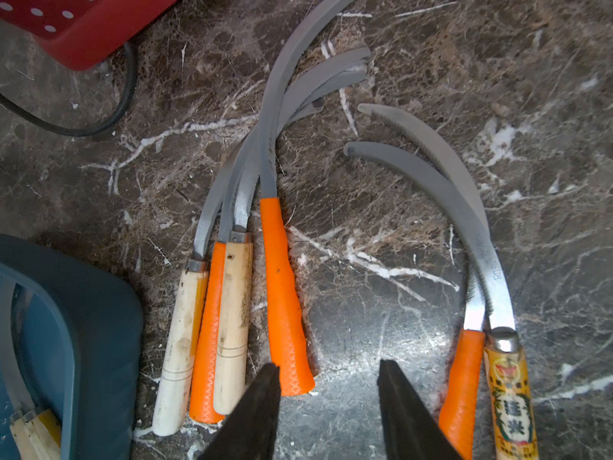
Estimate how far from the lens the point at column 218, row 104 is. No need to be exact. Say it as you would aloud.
two hundred twenty-seven millimetres
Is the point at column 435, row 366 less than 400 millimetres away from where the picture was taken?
yes
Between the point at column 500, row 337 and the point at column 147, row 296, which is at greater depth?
the point at column 147, row 296
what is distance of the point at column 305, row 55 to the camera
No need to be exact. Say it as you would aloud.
two hundred millimetres
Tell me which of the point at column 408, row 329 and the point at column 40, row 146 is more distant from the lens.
the point at column 40, row 146
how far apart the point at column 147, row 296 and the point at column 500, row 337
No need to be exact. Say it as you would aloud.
three hundred one millimetres
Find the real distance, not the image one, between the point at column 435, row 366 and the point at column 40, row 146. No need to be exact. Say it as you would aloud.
four hundred thirty-four millimetres
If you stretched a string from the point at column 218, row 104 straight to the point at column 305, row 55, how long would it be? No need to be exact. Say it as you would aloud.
eighty-four millimetres
